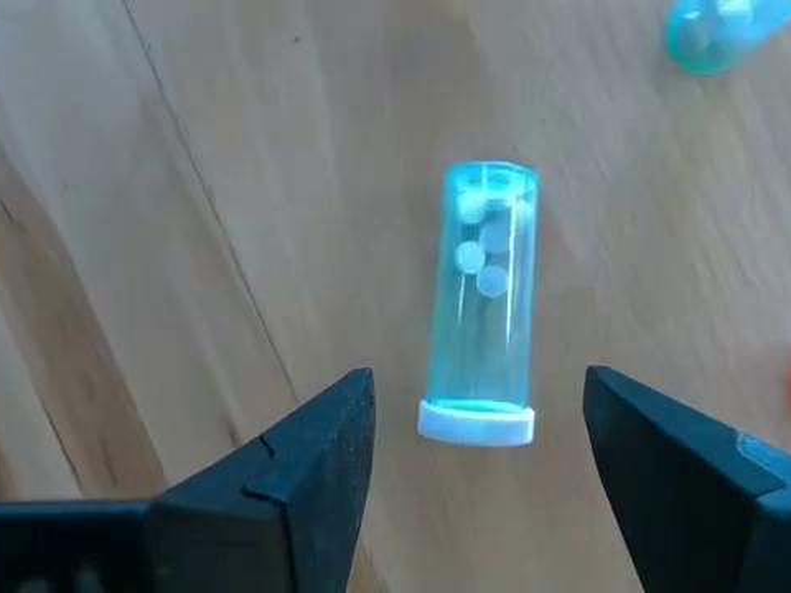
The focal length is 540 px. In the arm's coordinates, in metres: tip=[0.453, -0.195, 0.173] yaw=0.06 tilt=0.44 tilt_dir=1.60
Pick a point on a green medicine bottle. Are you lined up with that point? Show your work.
Green medicine bottle: at (486, 303)
Going straight down, the gripper lands at: (479, 379)
Gap right in the image ≈ 0.002 m
Gap up in the image ≈ 0.019 m
Image right, in the arm's axes = (cos(yaw), sin(yaw)) = (cos(0.06), sin(0.06)) = (0.998, 0.060)
Image up, in the arm's axes = (-sin(yaw), cos(yaw)) = (-0.060, 0.998)
Move = gap right · image right + gap up · image up = 0.002 · (0.998, 0.060) + 0.019 · (-0.060, 0.998) = (0.001, 0.019) m
Target = tip + move = (0.453, -0.195) + (0.001, 0.019) = (0.454, -0.176) m
Distance to move = √(0.001² + 0.019²) = 0.019 m
Lined up (within 0.02 m)? 0.019 < 0.02, so yes
